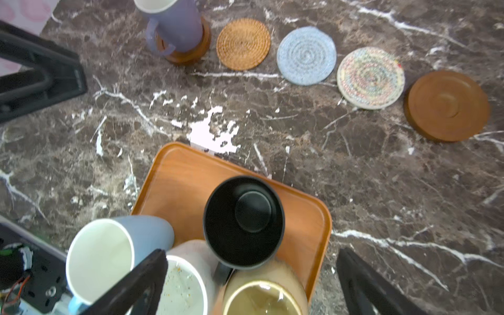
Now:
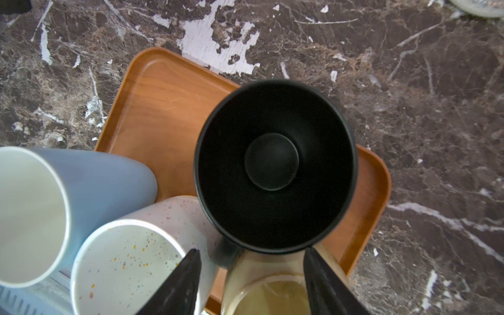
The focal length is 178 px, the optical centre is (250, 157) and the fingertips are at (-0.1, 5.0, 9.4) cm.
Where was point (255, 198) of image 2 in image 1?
[242, 237]
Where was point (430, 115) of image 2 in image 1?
[351, 169]
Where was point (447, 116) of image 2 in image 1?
[362, 169]
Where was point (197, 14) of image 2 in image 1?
[199, 118]
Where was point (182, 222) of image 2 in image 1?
[195, 257]
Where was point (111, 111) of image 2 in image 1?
[144, 184]
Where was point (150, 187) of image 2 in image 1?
[169, 234]
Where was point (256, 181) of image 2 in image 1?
[243, 226]
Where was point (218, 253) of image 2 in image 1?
[216, 275]
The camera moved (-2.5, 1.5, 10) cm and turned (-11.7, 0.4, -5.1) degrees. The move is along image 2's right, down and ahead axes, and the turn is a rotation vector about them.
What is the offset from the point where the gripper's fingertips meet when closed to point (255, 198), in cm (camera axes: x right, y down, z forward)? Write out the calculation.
Match in image 1: (242, 237)
Lens distortion: small
Corrected for the turn = (242, 237) rotated by (11.7, -0.4, 5.1) degrees = (236, 196)
Shift in x = 236 - 255 = -19 px
Pixels from centre = 236 - 250 = -14 px
Depth = (focal length × move right - pixels from centre × move ahead) / shift = (178 × (-2.5) - (-14) × 10) / (-19) = (-445 - (-140)) / (-19) = -305 / (-19) = 16.1 cm
Right of the camera ≈ 0.5 cm
Down from the camera ≈ 3.5 cm
Offset = (right, down, depth) - fingertips = (0.5, 3.5, 16.1) - (-0.1, 5.0, 9.4) = (0.6, -1.5, 6.7) cm
Between the fingers? no
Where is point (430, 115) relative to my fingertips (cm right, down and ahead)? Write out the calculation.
Match in image 1: (351, 169)
Lens distortion: small
Corrected for the turn = (351, 169) rotated by (11.7, -0.4, 5.1) degrees = (350, 141)
Shift in x = 350 - 430 = -80 px
Pixels from centre = 350 - 250 = 100 px
Depth = (focal length × move right - pixels from centre × move ahead) / shift = (178 × (-2.5) - 100 × 10) / (-80) = (-445 - 1000) / (-80) = -1445 / (-80) = 18.1 cm
Right of the camera ≈ 18.4 cm
Down from the camera ≈ -4.0 cm
Offset = (right, down, depth) - fingertips = (18.4, -4.0, 18.1) - (-0.1, 5.0, 9.4) = (18.5, -9.0, 8.7) cm
Between the fingers? no
